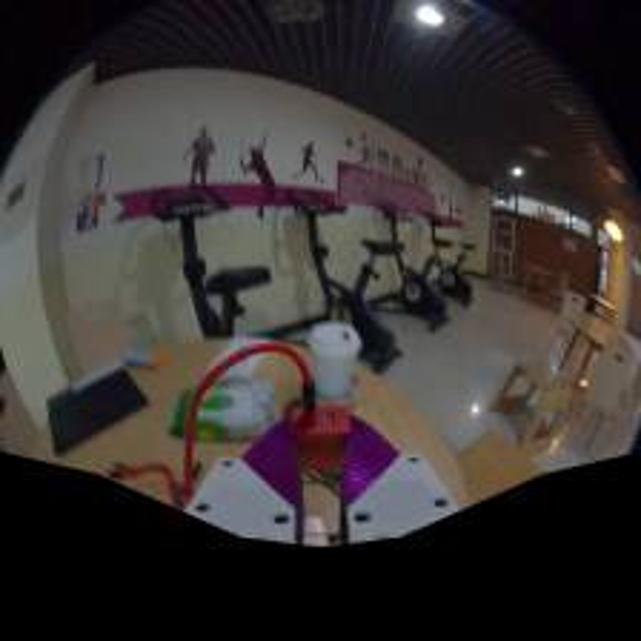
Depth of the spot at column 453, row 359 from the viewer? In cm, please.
Around 214.5 centimeters.
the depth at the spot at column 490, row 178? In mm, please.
Around 4331 millimeters.
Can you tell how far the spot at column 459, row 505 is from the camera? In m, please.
Around 0.239 meters.
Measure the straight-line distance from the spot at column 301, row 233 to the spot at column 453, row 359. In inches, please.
Around 75.4 inches.
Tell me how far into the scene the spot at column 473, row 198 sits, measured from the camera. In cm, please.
Around 539.4 centimeters.
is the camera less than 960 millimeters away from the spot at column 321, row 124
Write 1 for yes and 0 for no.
0
